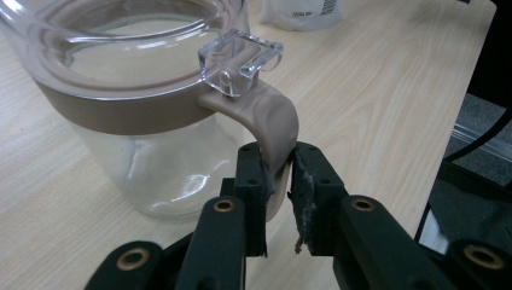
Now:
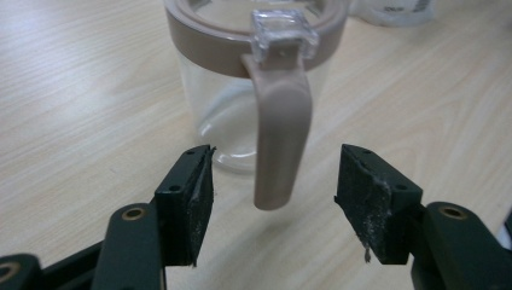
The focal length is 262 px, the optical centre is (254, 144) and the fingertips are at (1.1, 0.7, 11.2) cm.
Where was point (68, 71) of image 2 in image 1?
out of view
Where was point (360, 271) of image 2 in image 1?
out of view
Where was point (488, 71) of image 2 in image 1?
[395, 69]
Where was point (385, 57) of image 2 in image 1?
[299, 64]
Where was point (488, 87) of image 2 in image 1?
[396, 85]
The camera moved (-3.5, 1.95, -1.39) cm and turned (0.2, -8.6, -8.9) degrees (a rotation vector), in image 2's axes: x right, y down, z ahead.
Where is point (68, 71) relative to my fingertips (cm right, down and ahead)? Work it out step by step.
In image 1: out of view, so can't triangulate
Depth ≈ 21.3 cm
Right of the camera ≈ -15.3 cm
Down from the camera ≈ -6.0 cm
From the fingertips = (right, down, depth) - fingertips = (-15.3, -6.0, 21.3) - (1.1, 0.7, 11.2) = (-16.4, -6.7, 10.1) cm
Would the fingertips close on that exact spot? no
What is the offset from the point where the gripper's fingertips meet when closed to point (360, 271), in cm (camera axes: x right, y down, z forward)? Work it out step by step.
In image 1: out of view, so can't triangulate
Depth ≈ 13.2 cm
Right of the camera = (x - centre x) · depth / focal length = (360 - 254) · 13.2 / 262 = 5.3 cm
Down from the camera = (y - centre y) · depth / focal length = (271 - 144) · 13.2 / 262 = 6.4 cm
From the fingertips = (right, down, depth) - fingertips = (5.3, 6.4, 13.2) - (1.1, 0.7, 11.2) = (4.2, 5.7, 2.0) cm
Would the fingertips close on that exact spot? no
